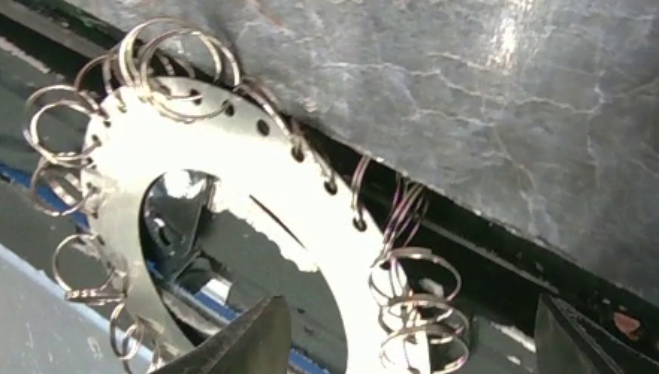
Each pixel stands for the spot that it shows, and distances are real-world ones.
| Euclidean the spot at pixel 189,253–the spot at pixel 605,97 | 5.9 in |
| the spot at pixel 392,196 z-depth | 6.2 in |
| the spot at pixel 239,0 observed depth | 6.2 in |
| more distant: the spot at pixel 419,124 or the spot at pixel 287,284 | the spot at pixel 287,284 |
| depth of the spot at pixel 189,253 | 8.7 in |
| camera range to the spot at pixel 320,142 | 6.5 in |
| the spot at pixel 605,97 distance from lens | 4.3 in |
